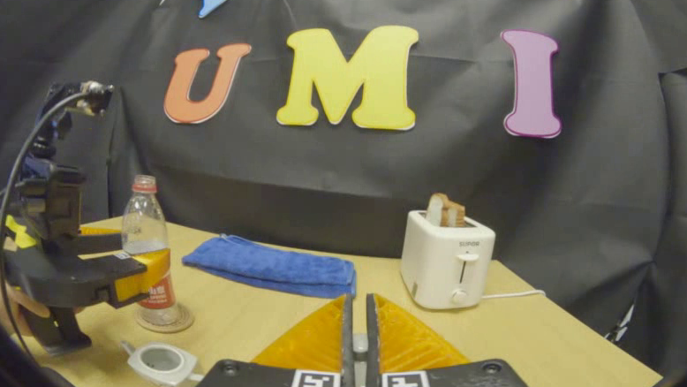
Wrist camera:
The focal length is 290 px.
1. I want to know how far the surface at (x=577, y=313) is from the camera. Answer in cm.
47.9 cm.
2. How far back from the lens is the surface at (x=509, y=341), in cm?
30.8 cm.
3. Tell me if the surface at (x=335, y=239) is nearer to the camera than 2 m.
Yes.
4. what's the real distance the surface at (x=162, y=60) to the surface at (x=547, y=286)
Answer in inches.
58.3 in.
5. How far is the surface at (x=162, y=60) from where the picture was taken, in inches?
31.3 in.
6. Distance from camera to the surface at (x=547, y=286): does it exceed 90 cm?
No.
